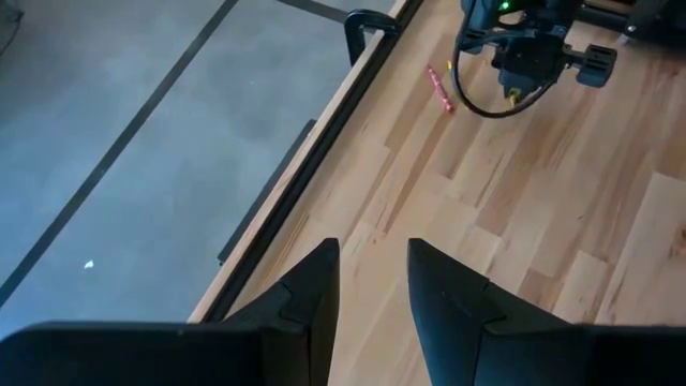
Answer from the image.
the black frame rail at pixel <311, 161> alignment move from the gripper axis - left by 2.5 inches; down by 3.0 inches
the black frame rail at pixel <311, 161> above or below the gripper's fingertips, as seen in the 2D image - above
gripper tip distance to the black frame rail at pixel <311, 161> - 16.8 inches
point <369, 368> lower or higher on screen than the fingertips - lower
